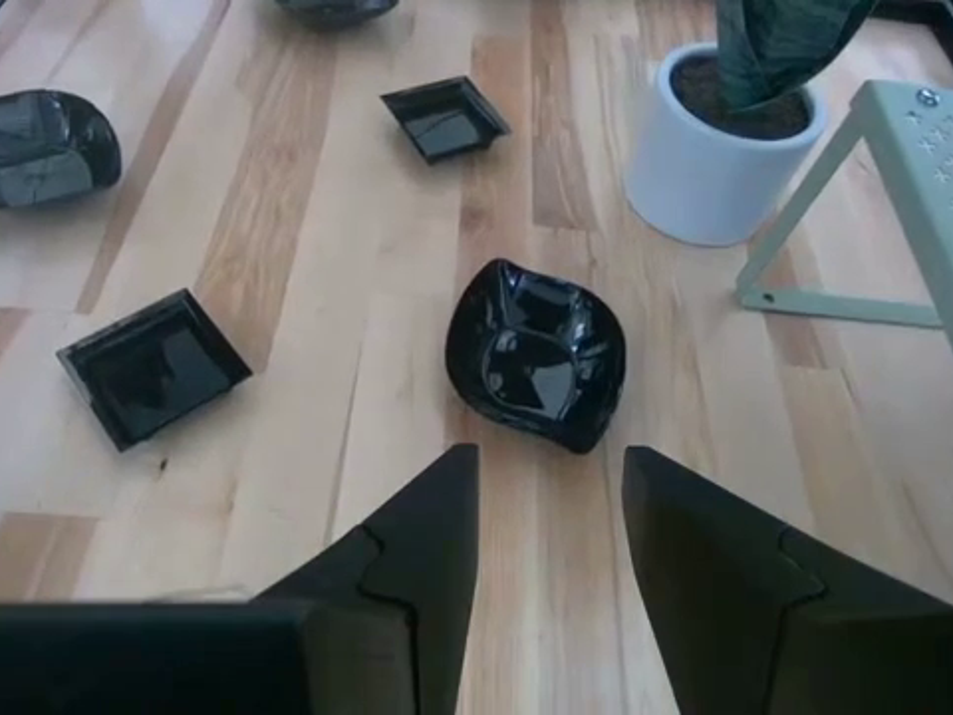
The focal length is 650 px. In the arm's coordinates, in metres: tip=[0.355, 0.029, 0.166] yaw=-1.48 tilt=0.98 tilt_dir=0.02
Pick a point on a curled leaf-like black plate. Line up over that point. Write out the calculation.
Curled leaf-like black plate: pixel (537, 346)
Spot straight below the gripper: (467, 669)
Offset right in the image ≈ 0.028 m
Offset up in the image ≈ 0.140 m
Image right, in the arm's axes = (cos(yaw), sin(yaw)) = (cos(-1.48), sin(-1.48)) = (0.091, -0.996)
Image up, in the arm's axes = (-sin(yaw), cos(yaw)) = (0.996, 0.091)
Move = offset right × image right + offset up × image up = 0.028 × (0.091, -0.996) + 0.140 × (0.996, 0.091) = (0.142, -0.015) m
Target = tip + move = (0.355, 0.029) + (0.142, -0.015) = (0.497, 0.014) m
Distance to move = √(0.142² + (-0.015)²) = 0.143 m
Lined up to begin with (within 0.02 m)? 0.143 ≥ 0.02, so no
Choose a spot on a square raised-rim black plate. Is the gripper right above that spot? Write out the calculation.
Square raised-rim black plate: pixel (157, 364)
Spot straight below the gripper: (467, 669)
Offset right in the image ≈ -0.147 m
Offset up in the image ≈ 0.123 m
Image right, in the arm's axes = (cos(yaw), sin(yaw)) = (cos(-1.48), sin(-1.48)) = (0.091, -0.996)
Image up, in the arm's axes = (-sin(yaw), cos(yaw)) = (0.996, 0.091)
Move = offset right × image right + offset up × image up = -0.147 × (0.091, -0.996) + 0.123 × (0.996, 0.091) = (0.109, 0.158) m
Target = tip + move = (0.355, 0.029) + (0.109, 0.158) = (0.464, 0.187) m
Distance to move = √(0.109² + 0.158²) = 0.192 m
Lined up (within 0.02 m)? 0.192 ≥ 0.02, so no
